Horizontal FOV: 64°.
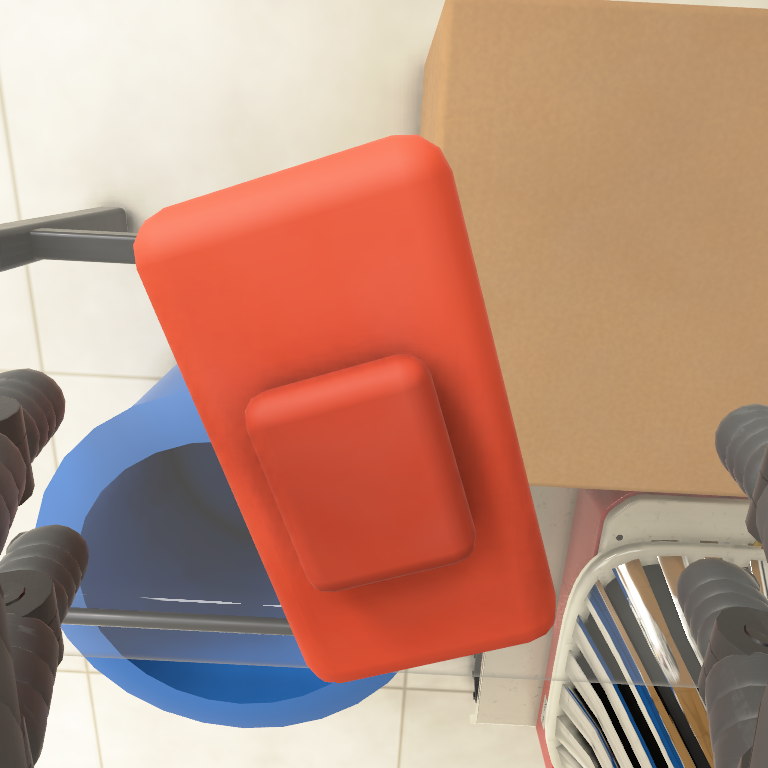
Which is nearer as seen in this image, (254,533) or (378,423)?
(378,423)

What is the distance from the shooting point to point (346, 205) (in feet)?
0.394

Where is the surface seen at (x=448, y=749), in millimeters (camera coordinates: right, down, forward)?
(127, 720, 1220)

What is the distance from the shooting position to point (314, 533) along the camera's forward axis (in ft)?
0.432

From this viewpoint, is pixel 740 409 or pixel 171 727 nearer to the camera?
pixel 740 409

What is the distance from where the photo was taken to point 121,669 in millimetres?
711

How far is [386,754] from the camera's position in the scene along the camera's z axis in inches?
48.33

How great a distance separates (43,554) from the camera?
128mm

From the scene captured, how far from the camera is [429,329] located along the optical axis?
128 mm

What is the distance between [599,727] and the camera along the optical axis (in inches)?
30.07

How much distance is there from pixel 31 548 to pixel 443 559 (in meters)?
0.086

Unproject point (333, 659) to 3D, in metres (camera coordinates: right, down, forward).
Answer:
(-0.013, 0.071, 0.159)

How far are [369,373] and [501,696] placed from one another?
1033 mm

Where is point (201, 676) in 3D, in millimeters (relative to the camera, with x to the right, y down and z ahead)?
(-221, 354, 750)

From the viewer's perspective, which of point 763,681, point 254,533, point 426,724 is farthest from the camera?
point 426,724

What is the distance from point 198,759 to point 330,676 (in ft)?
4.339

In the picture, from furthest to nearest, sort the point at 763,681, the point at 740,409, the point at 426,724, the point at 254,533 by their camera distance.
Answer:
the point at 426,724, the point at 254,533, the point at 740,409, the point at 763,681

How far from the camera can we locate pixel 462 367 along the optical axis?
13.1 cm

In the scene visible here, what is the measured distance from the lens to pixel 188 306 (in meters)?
0.127

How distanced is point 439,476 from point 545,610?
5.5 centimetres

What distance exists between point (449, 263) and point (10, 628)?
103 millimetres

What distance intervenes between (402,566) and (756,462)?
7.1 cm

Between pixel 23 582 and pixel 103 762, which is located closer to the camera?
pixel 23 582
